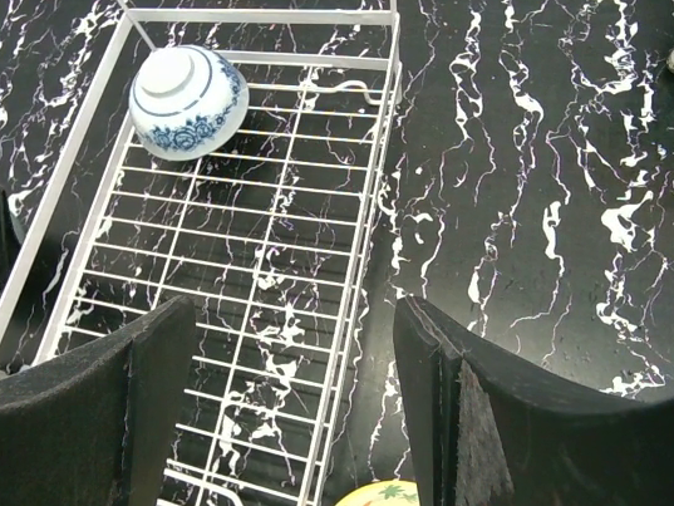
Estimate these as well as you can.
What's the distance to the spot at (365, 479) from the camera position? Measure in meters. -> The camera is 0.379 meters from the spot at (365, 479).
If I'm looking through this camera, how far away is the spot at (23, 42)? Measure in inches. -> Close to 24.6 inches.
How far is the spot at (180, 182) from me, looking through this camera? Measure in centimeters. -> About 50.4 centimeters.
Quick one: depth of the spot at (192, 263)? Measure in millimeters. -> The spot at (192, 263) sits about 469 millimeters away.
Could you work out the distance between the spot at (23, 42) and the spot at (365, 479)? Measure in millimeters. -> Best guess: 671 millimeters.
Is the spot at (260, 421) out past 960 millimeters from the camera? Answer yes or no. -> No.
